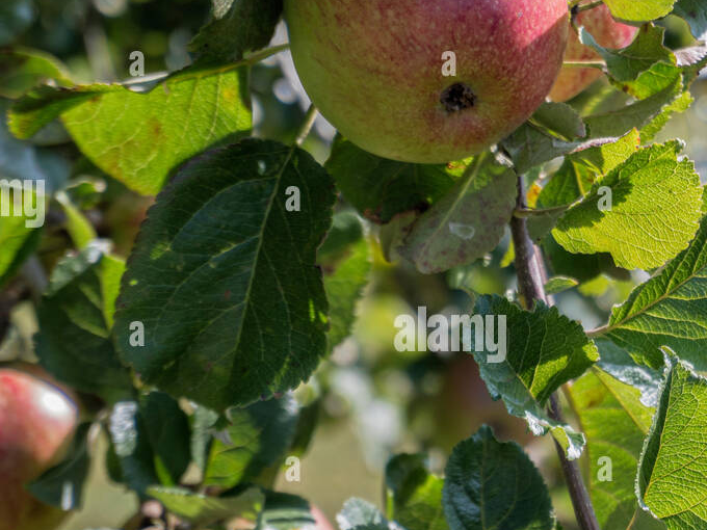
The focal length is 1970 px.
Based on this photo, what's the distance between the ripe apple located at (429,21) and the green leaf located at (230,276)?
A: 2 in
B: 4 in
B: 4 in
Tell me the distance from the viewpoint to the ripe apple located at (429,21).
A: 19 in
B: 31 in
A: 19 in
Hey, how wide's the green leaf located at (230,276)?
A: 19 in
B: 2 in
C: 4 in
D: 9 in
B: 2 in
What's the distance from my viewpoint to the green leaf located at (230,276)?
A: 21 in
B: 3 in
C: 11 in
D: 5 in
A: 21 in
